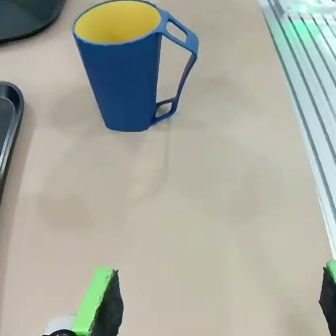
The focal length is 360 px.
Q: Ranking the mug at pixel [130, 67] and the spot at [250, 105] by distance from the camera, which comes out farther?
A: The spot at [250, 105], I'd say.
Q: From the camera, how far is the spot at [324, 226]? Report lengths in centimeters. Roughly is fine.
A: It's 30 cm away.
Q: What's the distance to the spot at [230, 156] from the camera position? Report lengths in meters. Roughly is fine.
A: Maybe 0.35 m.
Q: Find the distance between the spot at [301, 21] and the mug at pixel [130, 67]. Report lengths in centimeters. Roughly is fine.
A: That's roughly 60 cm.
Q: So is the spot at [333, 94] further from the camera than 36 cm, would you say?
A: yes
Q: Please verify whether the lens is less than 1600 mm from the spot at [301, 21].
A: yes
